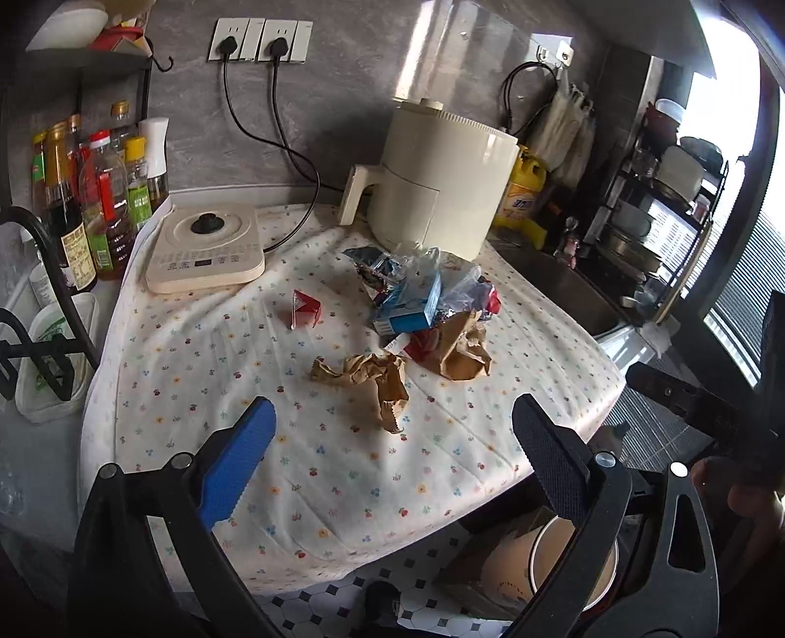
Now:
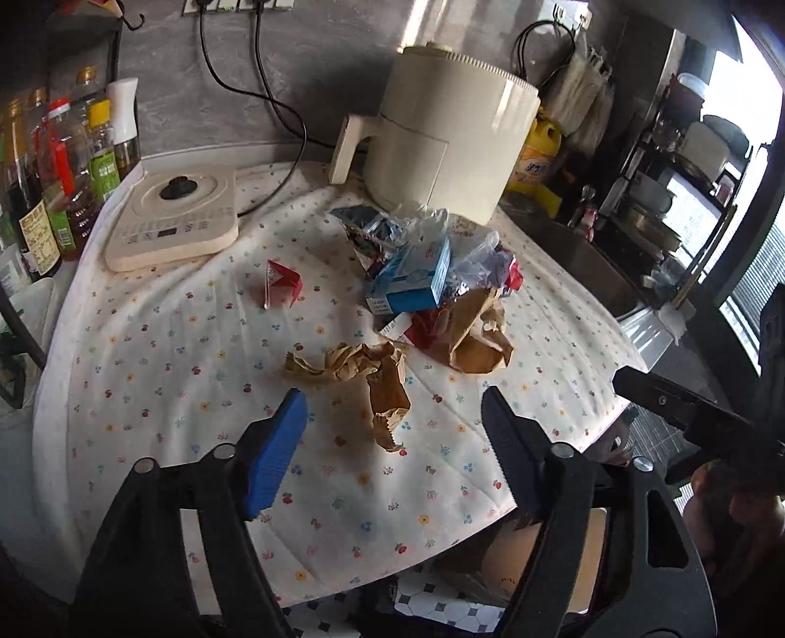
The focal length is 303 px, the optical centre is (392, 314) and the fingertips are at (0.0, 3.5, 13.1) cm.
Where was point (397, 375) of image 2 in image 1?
[399, 377]
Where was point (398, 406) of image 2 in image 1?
[400, 398]
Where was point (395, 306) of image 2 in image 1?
[396, 328]
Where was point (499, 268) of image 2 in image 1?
[481, 296]
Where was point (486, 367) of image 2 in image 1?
[470, 376]
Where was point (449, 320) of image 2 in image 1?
[439, 338]
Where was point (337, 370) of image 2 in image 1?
[353, 374]
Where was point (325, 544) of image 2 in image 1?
[343, 507]
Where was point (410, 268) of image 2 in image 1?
[408, 298]
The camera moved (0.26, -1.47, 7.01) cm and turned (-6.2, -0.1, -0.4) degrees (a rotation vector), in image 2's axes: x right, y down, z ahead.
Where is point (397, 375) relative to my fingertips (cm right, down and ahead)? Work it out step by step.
Match in image 1: (399, 377)
Lens distortion: small
With the camera's turn undone = (399, 377) rotated by (6.2, 0.1, 0.4) degrees = (399, 343)
Disparity in y = 343 - 375 = -32 px
Pixels from centre = 343 - 314 = 29 px
Depth = (focal length · move down - pixels from centre · move ahead) / disparity = (303 · (-1.47) - 29 · 7.01) / (-32) = (-445.41 - 203.29) / (-32) = -648.7 / (-32) = 20.3 cm
Right of the camera = (x - centre x) · depth / focal length = (397 - 392) · 20.3 / 303 = 0.3 cm
Down from the camera = (y - centre y) · depth / focal length = (375 - 314) · 20.3 / 303 = 4.1 cm
From the fingertips = (right, down, depth) - fingertips = (0.3, 4.1, 20.3) - (0.0, 3.5, 13.1) = (0.3, 0.6, 7.2) cm
If I closed now, would that point be between the fingertips? no
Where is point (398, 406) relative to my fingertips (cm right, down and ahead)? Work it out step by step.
Match in image 1: (400, 398)
Lens distortion: small
With the camera's turn undone = (400, 398) rotated by (6.2, 0.1, 0.4) degrees = (400, 364)
Disparity in y = 364 - 406 = -42 px
Pixels from centre = 364 - 314 = 50 px
Depth = (focal length · move down - pixels from centre · move ahead) / disparity = (303 · (-1.47) - 50 · 7.01) / (-42) = (-445.41 - 350.5) / (-42) = -795.91 / (-42) = 19.0 cm
Right of the camera ≈ 0.4 cm
Down from the camera ≈ 5.9 cm
From the fingertips = (right, down, depth) - fingertips = (0.4, 5.9, 19.0) - (0.0, 3.5, 13.1) = (0.4, 2.4, 5.9) cm
If I closed now, would that point be between the fingertips? no
